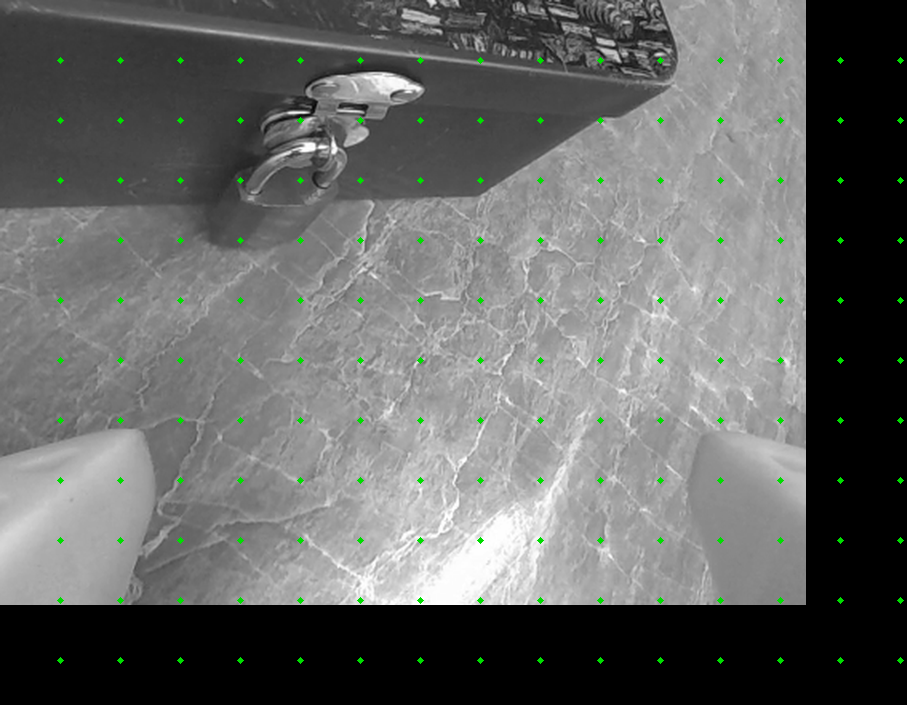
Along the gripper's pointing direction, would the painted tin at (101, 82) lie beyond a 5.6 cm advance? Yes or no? No
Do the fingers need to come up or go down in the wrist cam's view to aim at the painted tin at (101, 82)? up
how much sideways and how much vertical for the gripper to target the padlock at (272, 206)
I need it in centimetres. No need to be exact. 3 left, then 2 up
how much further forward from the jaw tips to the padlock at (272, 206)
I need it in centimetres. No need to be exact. 5
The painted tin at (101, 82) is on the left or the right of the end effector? left
